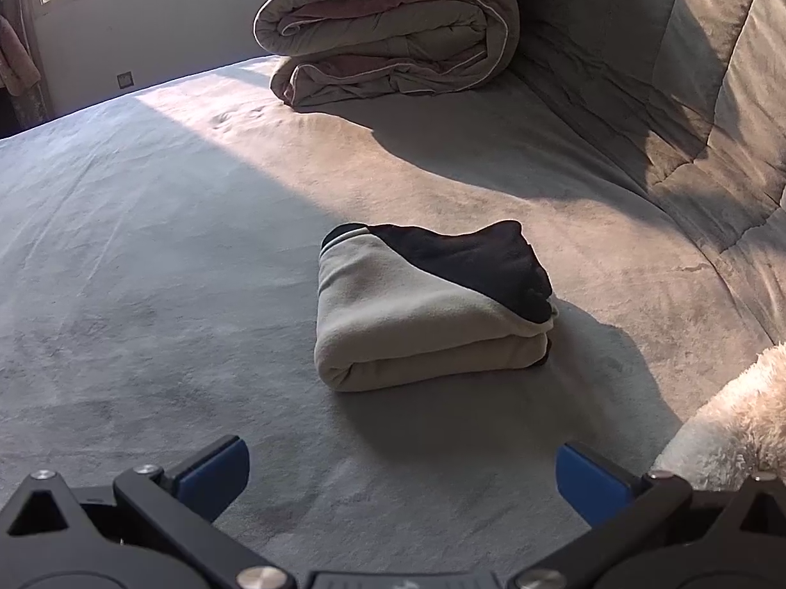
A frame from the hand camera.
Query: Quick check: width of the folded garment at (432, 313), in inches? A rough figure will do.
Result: Best guess: 8 inches.
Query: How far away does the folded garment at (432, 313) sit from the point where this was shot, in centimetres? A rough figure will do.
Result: That's 36 centimetres.
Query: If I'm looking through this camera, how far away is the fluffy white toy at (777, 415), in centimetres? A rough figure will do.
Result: I'd say 24 centimetres.
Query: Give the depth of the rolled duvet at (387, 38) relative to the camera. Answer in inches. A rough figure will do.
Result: Close to 31 inches.
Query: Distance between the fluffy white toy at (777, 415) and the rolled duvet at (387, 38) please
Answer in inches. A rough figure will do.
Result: approx 34 inches
